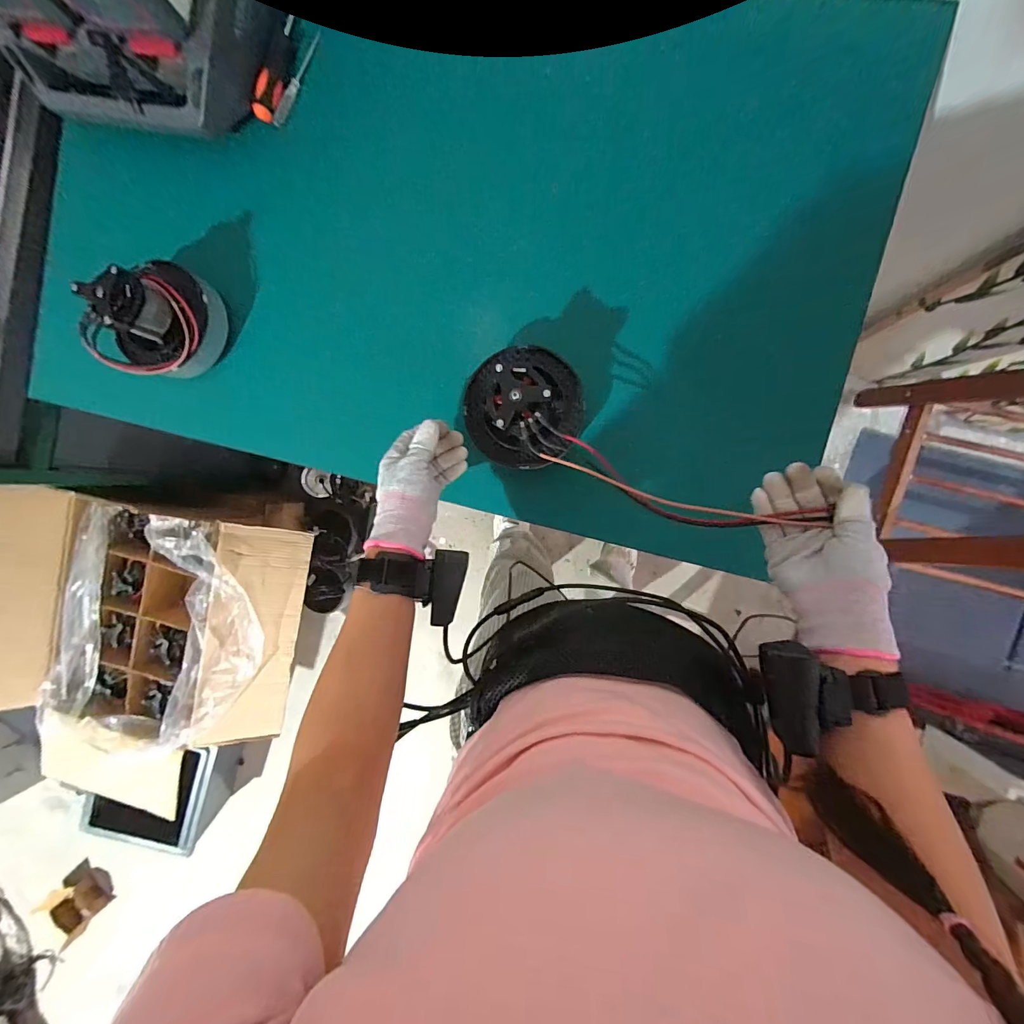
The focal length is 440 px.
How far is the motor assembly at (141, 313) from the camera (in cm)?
50.6
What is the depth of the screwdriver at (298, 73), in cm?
51.9
